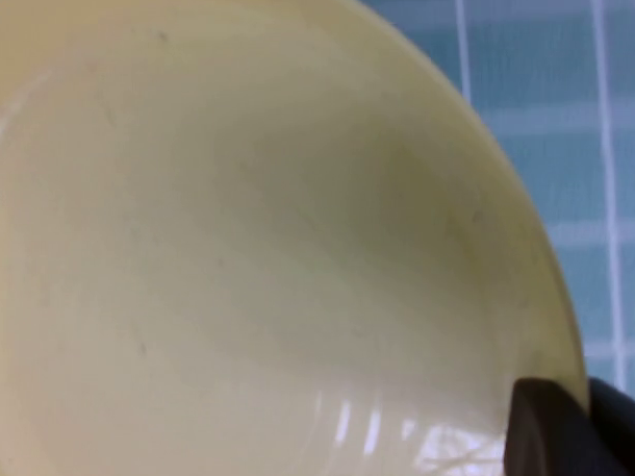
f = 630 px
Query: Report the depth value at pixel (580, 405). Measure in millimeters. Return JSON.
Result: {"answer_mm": 101}
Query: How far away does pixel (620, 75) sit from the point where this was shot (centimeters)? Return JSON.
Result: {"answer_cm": 24.2}
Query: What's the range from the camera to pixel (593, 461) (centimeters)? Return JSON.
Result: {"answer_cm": 8.3}
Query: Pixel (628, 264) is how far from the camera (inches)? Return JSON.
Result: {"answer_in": 9.6}
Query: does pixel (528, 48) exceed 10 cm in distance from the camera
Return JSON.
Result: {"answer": true}
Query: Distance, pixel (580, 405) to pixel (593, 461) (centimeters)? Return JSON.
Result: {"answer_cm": 1.9}
